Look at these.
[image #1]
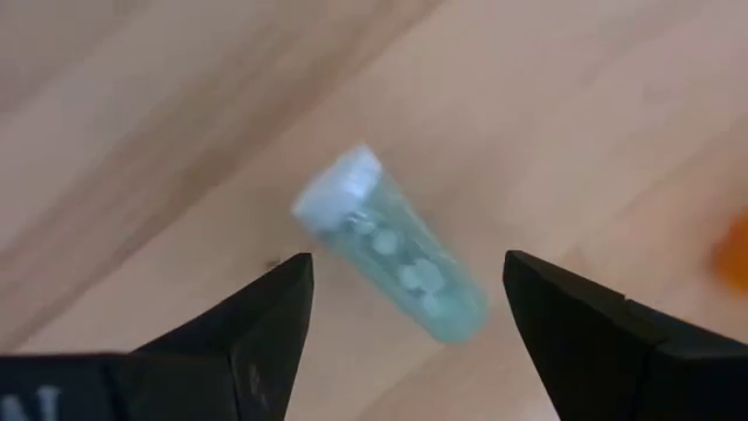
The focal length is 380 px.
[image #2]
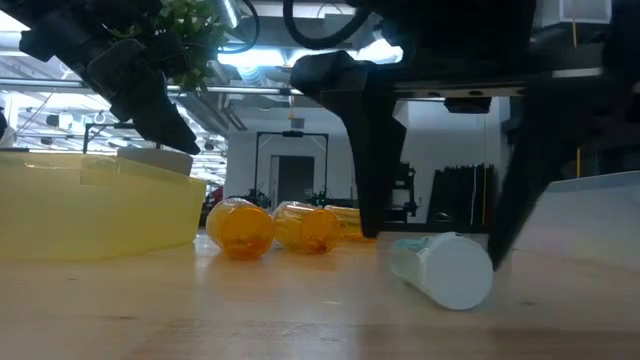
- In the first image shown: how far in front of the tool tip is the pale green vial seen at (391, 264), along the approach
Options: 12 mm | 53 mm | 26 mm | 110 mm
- 12 mm
